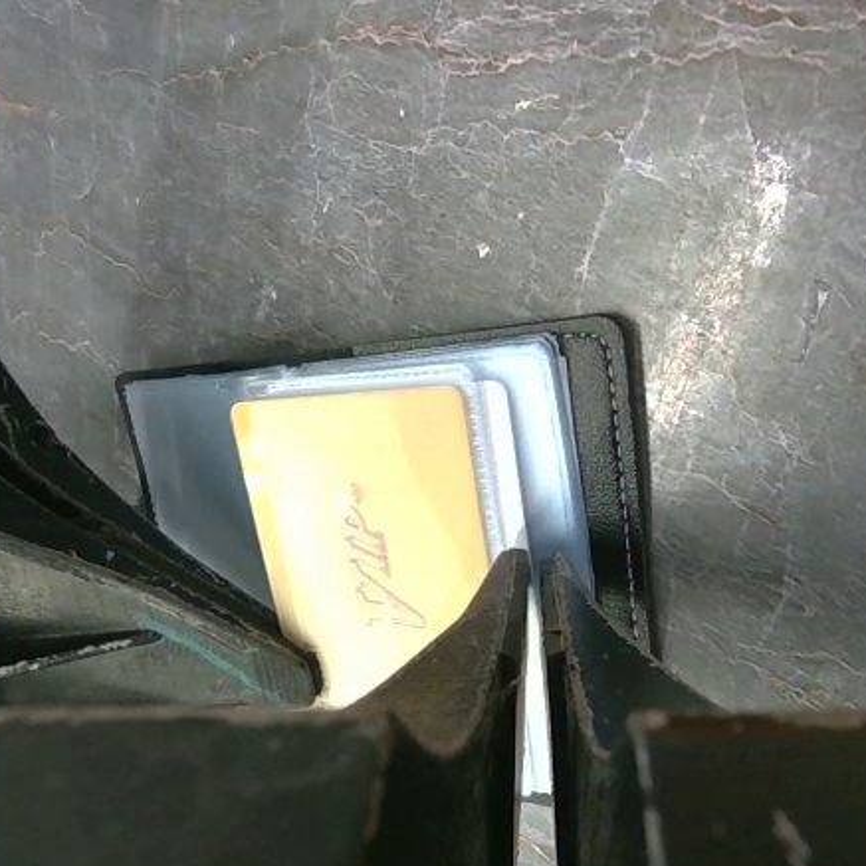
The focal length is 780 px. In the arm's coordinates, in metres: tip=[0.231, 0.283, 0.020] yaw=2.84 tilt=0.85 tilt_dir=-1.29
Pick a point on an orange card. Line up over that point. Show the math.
Orange card: pixel (359, 526)
Spot straight below the gripper: (561, 555)
Offset right in the picture ~ -0.037 m
Offset up in the picture ~ 0.005 m
Picture right, in the arm's axes = (cos(yaw), sin(yaw)) = (cos(2.84), sin(2.84)) = (-0.955, 0.297)
Picture up, in the arm's axes = (-sin(yaw), cos(yaw)) = (-0.297, -0.955)
Move = offset right * picture right + offset up * picture up = -0.037 * (-0.955, 0.297) + 0.005 * (-0.297, -0.955) = (0.034, -0.016) m
Goal = tip + move = (0.231, 0.283) + (0.034, -0.016) = (0.265, 0.267) m
Length of the move = sqrt(0.034**2 + (-0.016)**2) = 0.038 m
Lined up already (within 0.02 m)? 0.038 >= 0.02, so no
